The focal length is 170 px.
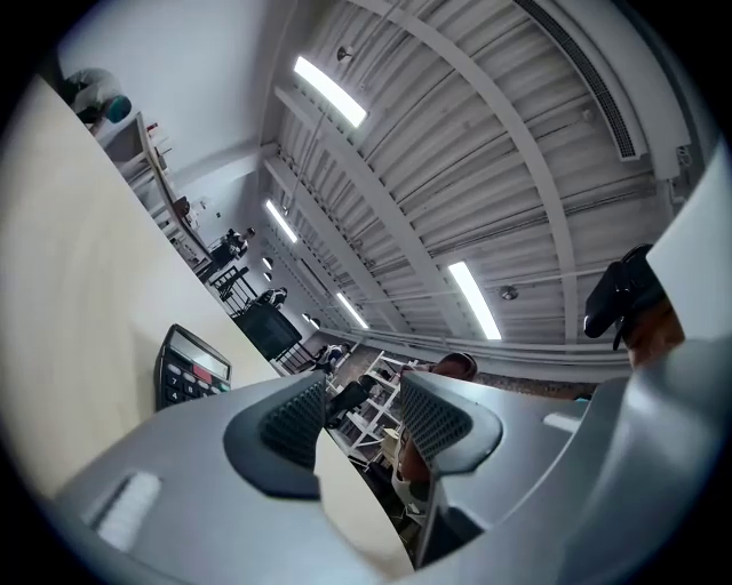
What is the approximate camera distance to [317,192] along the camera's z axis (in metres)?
3.261

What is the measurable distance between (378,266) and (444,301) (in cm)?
154.7

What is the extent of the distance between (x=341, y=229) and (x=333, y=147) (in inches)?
67.96

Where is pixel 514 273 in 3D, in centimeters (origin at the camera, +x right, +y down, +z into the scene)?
(193.8, -20.3, 178.7)

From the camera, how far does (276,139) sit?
282.9 cm

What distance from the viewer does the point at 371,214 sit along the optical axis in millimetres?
2794

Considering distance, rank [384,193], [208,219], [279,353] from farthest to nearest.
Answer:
1. [208,219]
2. [384,193]
3. [279,353]

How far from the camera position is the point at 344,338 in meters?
4.944

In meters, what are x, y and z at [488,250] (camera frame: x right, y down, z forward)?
(1.593, -0.492, 1.869)

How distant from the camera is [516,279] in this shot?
1.798m

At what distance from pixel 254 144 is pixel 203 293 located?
407.2 cm

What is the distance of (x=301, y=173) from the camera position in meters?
2.923

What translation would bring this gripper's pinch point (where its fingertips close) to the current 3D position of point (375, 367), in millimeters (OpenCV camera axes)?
(263, 1661, 3453)

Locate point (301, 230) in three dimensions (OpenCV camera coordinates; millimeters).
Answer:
(-1776, -1704, 4626)

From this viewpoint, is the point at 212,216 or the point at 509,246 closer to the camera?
the point at 509,246

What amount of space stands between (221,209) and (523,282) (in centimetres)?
639.3

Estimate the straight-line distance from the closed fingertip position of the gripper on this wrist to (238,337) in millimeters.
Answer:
683

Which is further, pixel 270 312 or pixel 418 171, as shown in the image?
pixel 418 171

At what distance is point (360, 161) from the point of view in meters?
2.139

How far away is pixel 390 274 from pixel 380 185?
1.780 metres

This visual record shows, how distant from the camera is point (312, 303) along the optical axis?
5045 millimetres

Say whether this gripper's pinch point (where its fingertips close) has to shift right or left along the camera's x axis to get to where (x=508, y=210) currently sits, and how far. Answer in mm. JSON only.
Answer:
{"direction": "right", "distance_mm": 1560}

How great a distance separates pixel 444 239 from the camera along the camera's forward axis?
7.303ft

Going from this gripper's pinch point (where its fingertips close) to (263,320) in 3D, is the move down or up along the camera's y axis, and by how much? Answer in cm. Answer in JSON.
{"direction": "down", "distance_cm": 20.0}

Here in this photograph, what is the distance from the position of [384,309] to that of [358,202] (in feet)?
7.850

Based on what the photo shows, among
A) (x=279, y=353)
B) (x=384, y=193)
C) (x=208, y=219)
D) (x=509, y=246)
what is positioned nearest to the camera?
(x=279, y=353)

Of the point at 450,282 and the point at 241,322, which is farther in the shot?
the point at 450,282
